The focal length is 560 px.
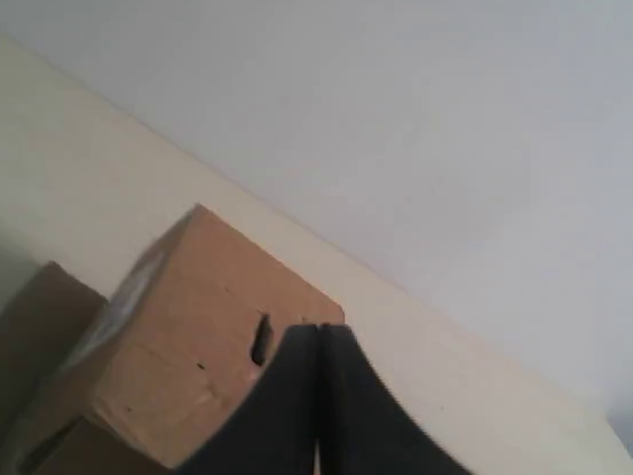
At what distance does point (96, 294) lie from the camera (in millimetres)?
403

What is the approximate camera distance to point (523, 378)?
911 millimetres

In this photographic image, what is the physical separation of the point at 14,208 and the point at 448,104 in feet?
1.540

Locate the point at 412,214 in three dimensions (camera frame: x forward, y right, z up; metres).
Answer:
(0.748, 0.128, 0.031)

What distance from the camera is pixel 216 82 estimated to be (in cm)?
61.9

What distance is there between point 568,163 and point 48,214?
23.91 inches

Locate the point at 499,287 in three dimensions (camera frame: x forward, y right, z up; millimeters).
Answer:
(840, 271, -74)

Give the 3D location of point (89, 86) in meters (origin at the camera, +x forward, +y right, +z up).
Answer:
(0.609, -0.245, 0.163)

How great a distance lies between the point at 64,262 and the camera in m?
0.409

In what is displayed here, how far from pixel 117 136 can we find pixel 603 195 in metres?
0.619

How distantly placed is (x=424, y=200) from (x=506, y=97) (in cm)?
16.2

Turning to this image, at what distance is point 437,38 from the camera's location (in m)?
0.613

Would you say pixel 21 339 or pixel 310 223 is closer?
pixel 21 339

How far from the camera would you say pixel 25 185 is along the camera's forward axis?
17.29 inches

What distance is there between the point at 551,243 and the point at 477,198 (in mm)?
143

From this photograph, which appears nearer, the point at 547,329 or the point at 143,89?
the point at 143,89

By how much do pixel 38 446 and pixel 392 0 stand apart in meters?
0.527

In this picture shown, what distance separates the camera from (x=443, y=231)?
0.770m

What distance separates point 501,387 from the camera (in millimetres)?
821

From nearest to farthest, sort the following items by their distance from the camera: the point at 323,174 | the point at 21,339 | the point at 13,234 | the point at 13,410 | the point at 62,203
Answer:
the point at 13,410 < the point at 21,339 < the point at 13,234 < the point at 62,203 < the point at 323,174

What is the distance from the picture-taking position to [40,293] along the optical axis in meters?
0.371

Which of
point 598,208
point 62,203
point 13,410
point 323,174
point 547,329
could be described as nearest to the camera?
point 13,410
